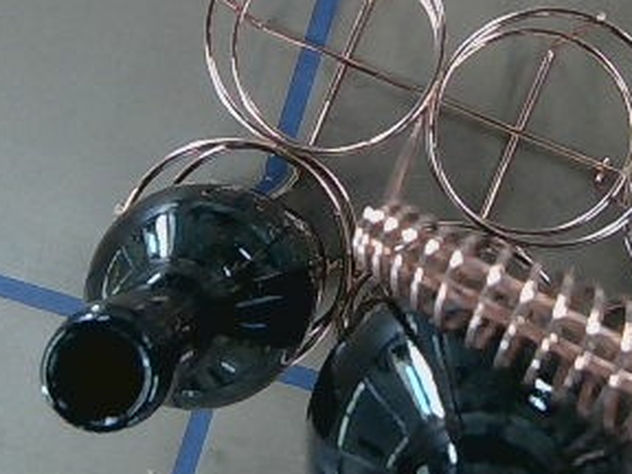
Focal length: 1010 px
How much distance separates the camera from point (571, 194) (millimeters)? It's about 464 mm away.
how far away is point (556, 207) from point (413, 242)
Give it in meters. Somewhere around 0.314 m.
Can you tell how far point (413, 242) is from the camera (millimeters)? Point (413, 242) sits about 166 mm away.
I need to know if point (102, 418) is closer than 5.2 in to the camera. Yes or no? No
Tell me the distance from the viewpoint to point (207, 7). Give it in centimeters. It's roughly 47.6 cm from the lens.
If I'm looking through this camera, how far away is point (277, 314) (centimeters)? 32.0 cm.
